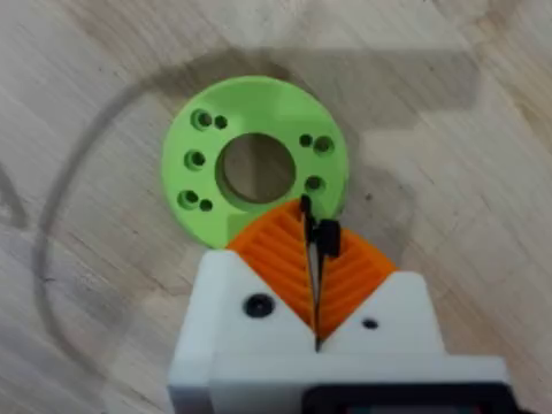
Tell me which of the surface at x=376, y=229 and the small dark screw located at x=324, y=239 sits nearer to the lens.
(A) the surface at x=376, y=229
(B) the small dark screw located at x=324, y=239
B
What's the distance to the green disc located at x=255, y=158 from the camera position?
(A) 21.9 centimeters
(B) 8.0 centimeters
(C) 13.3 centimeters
A
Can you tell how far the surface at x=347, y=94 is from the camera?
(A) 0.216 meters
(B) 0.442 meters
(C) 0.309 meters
A
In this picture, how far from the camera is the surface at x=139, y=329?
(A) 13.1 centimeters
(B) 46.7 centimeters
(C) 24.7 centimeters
C
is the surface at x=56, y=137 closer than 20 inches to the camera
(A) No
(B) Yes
B
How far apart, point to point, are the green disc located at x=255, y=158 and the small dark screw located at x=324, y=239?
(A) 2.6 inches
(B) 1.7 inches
A
